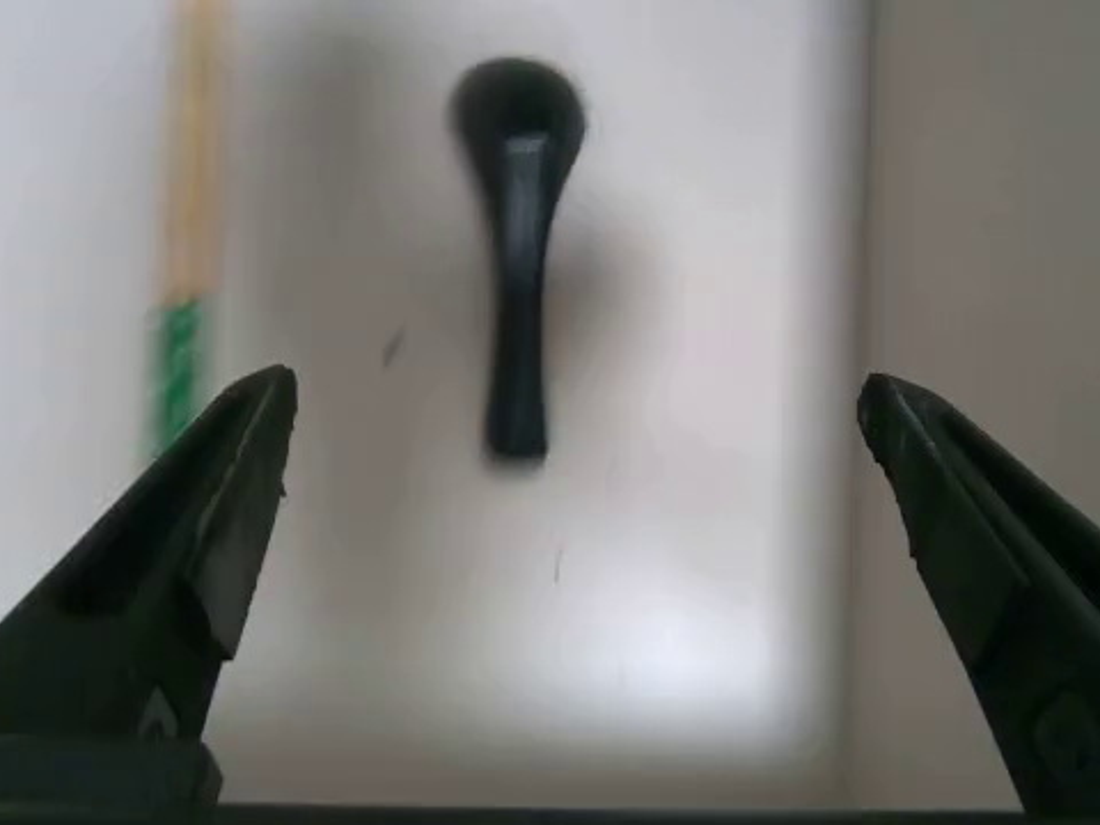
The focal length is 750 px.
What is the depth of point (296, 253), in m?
0.27
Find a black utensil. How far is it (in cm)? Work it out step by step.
Location: (519, 111)
Endpoints: (519, 60), (519, 459)
Apparent size = 459 - 60 = 399 px
Physical size ≈ 14.8 cm
Distance = focal length × physical size / apparent size = 750 × 14.8 / 399 = 27.8 cm
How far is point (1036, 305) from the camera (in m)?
0.19
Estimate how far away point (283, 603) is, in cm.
25.5
